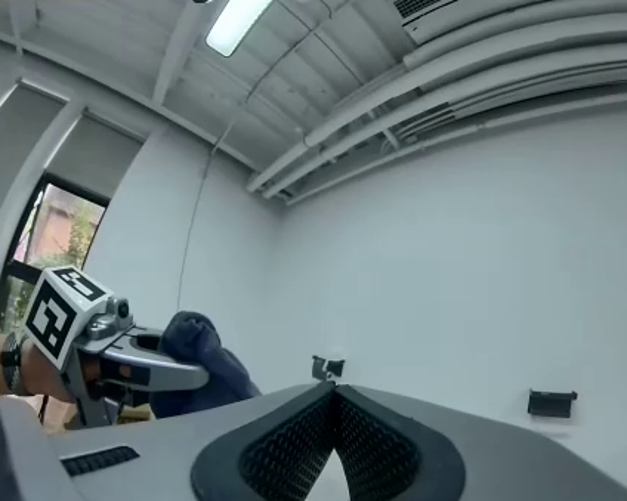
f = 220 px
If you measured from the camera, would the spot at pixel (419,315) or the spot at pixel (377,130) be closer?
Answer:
the spot at pixel (419,315)
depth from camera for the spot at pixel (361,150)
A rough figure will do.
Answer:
~1.9 metres
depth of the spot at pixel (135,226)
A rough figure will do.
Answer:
~1.5 metres
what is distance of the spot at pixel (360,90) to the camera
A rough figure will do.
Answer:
~1.4 metres
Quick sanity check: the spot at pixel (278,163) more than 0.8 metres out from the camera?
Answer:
yes
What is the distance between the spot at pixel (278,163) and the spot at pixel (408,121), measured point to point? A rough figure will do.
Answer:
~1.0 metres
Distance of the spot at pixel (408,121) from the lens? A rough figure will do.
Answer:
~1.3 metres
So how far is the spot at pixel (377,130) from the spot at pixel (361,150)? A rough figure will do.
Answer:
~0.6 metres
